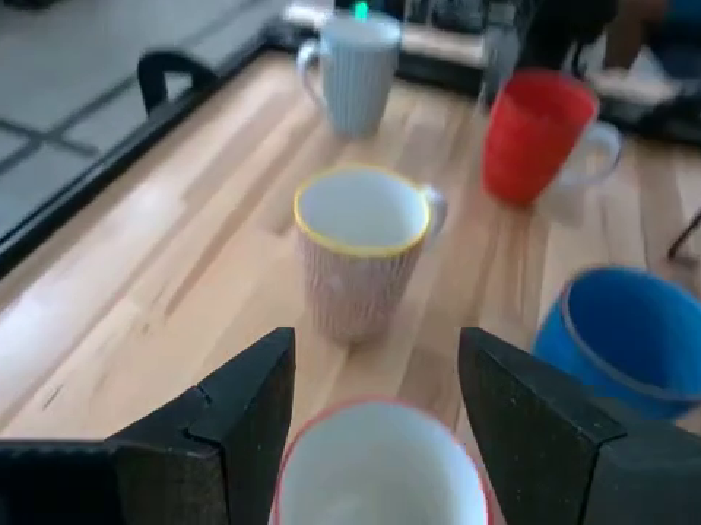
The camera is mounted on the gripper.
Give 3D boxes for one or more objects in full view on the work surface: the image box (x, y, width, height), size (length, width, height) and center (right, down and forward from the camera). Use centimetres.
- white mug with yellow rim: [294, 165, 153, 178]; [8.8, 8.2, 10.6]; [0.6, 0.2, 33.4] cm

